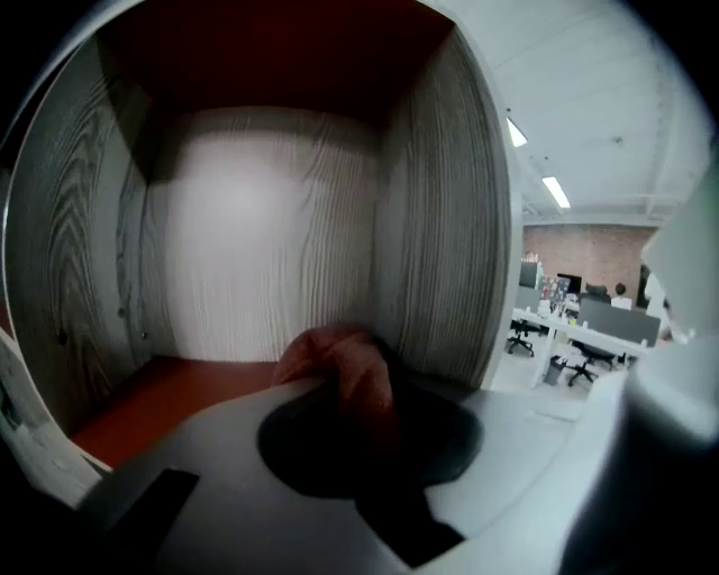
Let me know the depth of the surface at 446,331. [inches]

About 3.1 inches

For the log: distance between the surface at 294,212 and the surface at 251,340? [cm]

About 13.0 centimetres

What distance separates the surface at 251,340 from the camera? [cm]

About 14.5 centimetres

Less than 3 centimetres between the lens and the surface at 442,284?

No

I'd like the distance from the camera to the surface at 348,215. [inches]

About 6.3 inches

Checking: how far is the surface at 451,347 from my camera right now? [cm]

About 7.5 centimetres

